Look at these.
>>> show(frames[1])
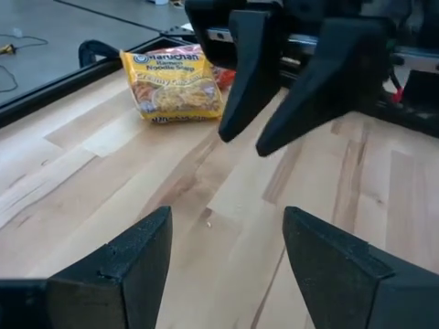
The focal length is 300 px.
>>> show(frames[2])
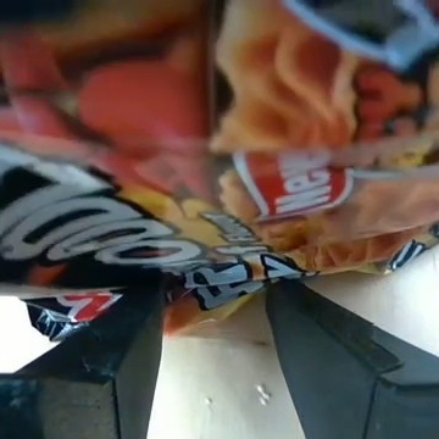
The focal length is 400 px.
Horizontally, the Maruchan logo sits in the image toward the right.
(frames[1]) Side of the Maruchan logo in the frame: left.
